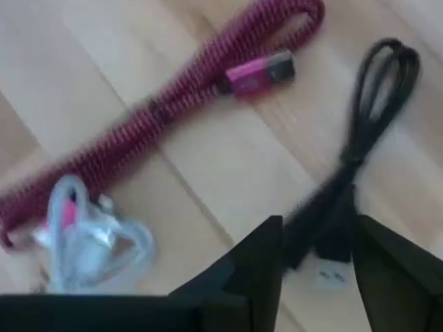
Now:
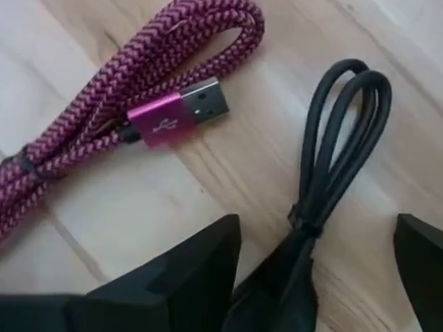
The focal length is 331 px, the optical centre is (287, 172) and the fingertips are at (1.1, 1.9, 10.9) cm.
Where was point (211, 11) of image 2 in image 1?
[288, 1]
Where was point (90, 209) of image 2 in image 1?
[189, 147]
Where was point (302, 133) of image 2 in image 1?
[350, 94]
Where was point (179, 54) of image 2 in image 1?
[263, 32]
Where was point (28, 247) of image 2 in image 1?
[144, 176]
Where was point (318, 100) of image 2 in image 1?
[364, 67]
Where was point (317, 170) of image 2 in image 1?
[362, 119]
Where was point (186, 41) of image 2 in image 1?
[268, 22]
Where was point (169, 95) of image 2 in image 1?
[256, 60]
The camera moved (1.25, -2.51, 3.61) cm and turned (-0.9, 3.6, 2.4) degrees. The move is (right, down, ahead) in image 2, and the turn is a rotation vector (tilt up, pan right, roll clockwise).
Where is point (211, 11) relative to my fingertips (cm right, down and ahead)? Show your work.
In image 1: (288, 1)
Lens distortion: small
With the camera's turn undone = (288, 1) rotated by (0.9, -3.6, -2.4) degrees = (260, -6)
Shift in x = 260 − 211 = 49 px
Pixels from centre = 260 − 287 = -27 px
Depth = (focal length × move right − pixels from centre × move ahead) ÷ shift = (331 × 1.25 − (-27) × 3.61) ÷ 49 = (413.75 − (-97.47)) ÷ 49 = 511.22 ÷ 49 = 10.4 cm
Right of the camera = (x − centre x) × depth ÷ focal length = (211 − 287) × 10.4 ÷ 331 = -2.4 cm
Down from the camera = (y − centre y) × depth ÷ focal length = (11 − 172) × 10.4 ÷ 331 = -5.1 cm
Offset = (right, down, depth) − fingertips = (-2.4, -5.1, 10.4) − (1.1, 1.9, 10.9) = (-3.5, -7.0, -0.5) cm
Between the fingers? no
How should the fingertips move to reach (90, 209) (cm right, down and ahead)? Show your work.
In image 1: (189, 147)
Lens distortion: small
With the camera's turn undone = (189, 147) rotated by (0.9, -3.6, -2.4) degrees = (165, 146)
Shift in x = 165 − 90 = 75 px
Pixels from centre = 165 − 287 = -122 px
Depth = (focal length × move right − pixels from centre × move ahead) ÷ shift = (331 × 1.25 − (-122) × 3.61) ÷ 75 = (413.75 − (-440.42)) ÷ 75 = 854.17 ÷ 75 = 11.4 cm
Right of the camera = (x − centre x) × depth ÷ focal length = (90 − 287) × 11.4 ÷ 331 = -6.8 cm
Down from the camera = (y − centre y) × depth ÷ focal length = (209 − 172) × 11.4 ÷ 331 = 1.3 cm
Offset = (right, down, depth) − fingertips = (-6.8, 1.3, 11.4) − (1.1, 1.9, 10.9) = (-7.9, -0.6, 0.5) cm
Between the fingers? no
